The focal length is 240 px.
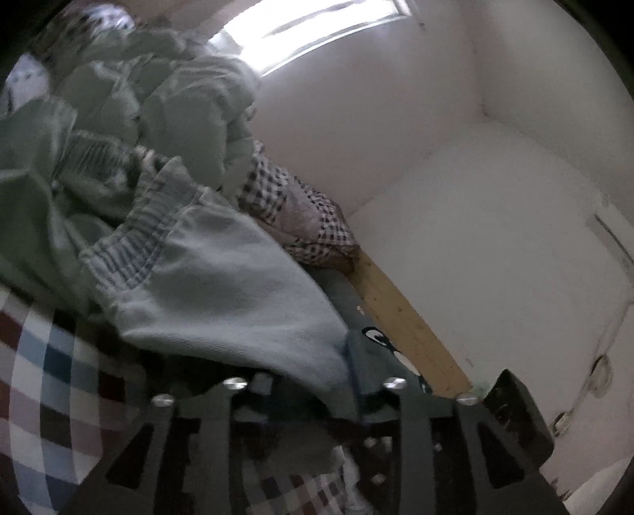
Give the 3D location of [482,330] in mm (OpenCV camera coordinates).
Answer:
(867, 282, 1008)

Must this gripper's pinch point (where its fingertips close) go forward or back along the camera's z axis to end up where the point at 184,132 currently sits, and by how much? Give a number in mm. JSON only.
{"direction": "forward", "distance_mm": 203}

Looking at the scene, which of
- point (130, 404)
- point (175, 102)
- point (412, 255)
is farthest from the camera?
point (412, 255)

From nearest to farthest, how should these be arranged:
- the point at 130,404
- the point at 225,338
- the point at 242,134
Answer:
the point at 225,338, the point at 130,404, the point at 242,134

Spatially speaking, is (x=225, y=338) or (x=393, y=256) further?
(x=393, y=256)

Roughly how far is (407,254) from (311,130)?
3.040ft

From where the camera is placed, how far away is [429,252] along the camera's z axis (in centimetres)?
134.9

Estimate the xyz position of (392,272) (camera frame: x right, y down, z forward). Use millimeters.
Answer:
(477, -18, 1406)

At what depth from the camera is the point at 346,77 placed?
1.04 metres

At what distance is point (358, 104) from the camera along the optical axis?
1194mm

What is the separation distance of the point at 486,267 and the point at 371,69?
1347 mm

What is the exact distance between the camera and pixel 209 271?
119mm

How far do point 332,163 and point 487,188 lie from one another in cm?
112.3

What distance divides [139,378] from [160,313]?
0.11 metres

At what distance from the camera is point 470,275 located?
1.17 metres

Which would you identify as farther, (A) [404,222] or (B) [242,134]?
(A) [404,222]

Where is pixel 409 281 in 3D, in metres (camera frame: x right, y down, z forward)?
(0.560, 0.033, 1.327)

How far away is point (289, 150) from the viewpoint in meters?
1.24

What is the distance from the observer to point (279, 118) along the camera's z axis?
42.86 inches

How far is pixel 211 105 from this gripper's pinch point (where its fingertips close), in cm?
44.1

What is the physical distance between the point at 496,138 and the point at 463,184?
0.77m

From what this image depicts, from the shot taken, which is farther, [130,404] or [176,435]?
[130,404]

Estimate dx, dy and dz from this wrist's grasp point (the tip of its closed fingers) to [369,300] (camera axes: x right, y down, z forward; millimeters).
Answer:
(318, 106, 1214)

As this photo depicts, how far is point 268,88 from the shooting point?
3.112 feet

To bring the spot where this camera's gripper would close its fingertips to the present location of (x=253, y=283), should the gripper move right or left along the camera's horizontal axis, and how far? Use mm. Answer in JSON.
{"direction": "left", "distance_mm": 30}

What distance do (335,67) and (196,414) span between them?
4.951 ft

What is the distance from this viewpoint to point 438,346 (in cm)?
106.5
